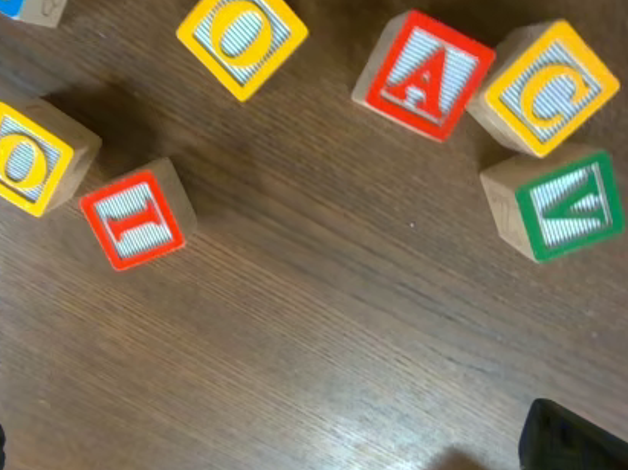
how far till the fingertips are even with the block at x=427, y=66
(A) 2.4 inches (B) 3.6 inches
(B) 3.6 inches
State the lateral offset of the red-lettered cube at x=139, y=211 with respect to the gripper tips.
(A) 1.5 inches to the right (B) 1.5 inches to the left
(B) 1.5 inches to the left
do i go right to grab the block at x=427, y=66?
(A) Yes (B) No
(A) Yes
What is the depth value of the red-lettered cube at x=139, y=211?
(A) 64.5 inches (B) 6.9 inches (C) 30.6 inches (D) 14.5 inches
(B) 6.9 inches
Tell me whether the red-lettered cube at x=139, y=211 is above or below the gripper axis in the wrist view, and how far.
0.5 inches up.
